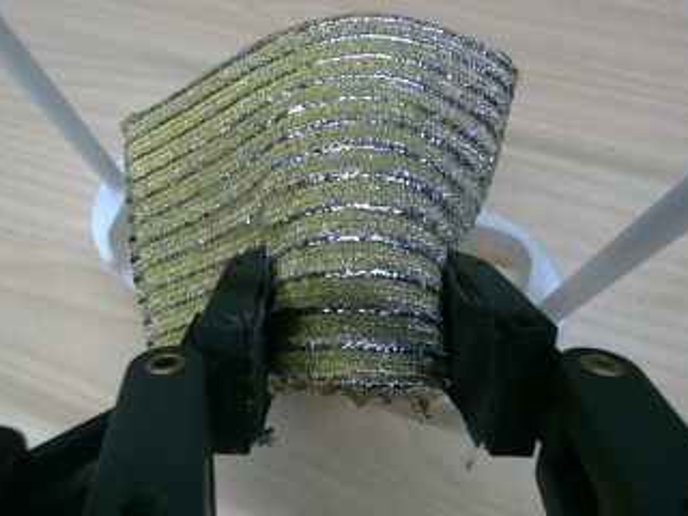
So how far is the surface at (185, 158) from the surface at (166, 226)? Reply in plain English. It comes to 0.7 inches.
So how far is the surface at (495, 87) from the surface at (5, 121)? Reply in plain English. It comes to 9.4 inches.
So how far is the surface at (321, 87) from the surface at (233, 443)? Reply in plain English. It comes to 2.8 inches.
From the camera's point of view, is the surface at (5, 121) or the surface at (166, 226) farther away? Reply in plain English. Looks like the surface at (5, 121).
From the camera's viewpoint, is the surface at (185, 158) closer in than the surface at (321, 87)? no
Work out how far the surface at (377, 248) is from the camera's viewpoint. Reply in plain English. Roughly 3.4 inches.
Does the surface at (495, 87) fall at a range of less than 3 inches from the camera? no
